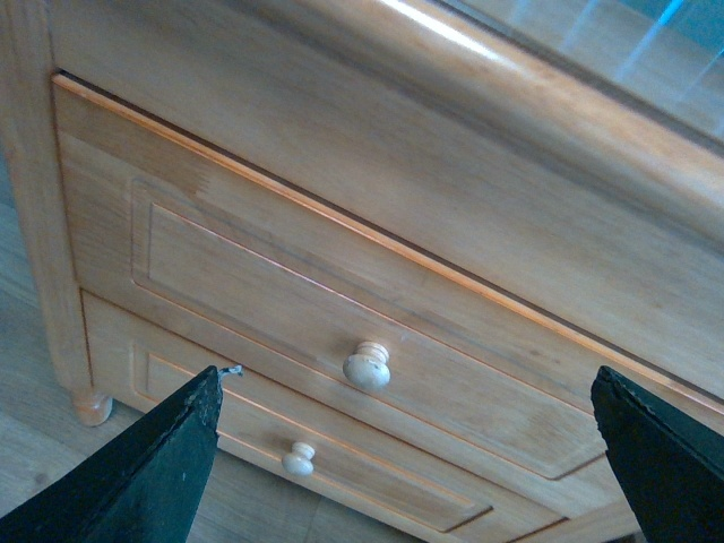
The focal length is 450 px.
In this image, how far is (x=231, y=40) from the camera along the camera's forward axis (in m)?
0.159

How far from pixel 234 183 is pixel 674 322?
19.6 centimetres

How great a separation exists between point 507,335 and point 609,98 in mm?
113

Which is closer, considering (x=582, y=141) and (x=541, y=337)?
(x=582, y=141)

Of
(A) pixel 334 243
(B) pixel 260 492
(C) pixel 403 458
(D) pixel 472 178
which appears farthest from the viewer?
(B) pixel 260 492

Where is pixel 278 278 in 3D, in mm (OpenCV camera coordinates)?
(-43, 1, 233)

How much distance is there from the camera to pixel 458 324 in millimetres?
218

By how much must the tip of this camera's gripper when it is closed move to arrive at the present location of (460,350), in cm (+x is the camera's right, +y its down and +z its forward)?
(4.2, 1.5, 12.9)

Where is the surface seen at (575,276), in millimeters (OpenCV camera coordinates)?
(86, 0, 182)

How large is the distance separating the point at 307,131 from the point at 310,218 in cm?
4.1

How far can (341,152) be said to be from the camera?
17.5 cm

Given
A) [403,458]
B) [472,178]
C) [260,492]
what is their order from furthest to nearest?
1. [260,492]
2. [403,458]
3. [472,178]

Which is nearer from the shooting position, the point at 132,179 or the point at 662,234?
the point at 662,234

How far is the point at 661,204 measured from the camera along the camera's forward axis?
14.6 centimetres

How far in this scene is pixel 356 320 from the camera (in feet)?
0.776

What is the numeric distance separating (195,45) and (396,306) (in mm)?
138

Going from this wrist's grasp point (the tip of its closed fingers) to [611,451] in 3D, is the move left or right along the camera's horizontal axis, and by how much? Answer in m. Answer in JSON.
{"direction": "right", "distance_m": 0.044}

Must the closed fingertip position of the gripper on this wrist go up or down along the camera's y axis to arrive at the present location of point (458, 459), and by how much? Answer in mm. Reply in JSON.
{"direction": "down", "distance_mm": 98}

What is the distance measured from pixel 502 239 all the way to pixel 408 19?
0.290 feet

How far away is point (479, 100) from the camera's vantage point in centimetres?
13.9

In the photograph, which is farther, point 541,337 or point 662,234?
point 541,337

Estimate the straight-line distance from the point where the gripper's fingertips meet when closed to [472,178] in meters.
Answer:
0.095

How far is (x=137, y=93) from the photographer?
186mm

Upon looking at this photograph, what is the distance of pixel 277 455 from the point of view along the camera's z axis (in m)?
0.380

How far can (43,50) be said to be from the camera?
0.185 metres

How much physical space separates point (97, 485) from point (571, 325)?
0.633 ft

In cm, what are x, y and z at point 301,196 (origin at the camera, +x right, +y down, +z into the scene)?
(-2.7, -3.6, 19.7)
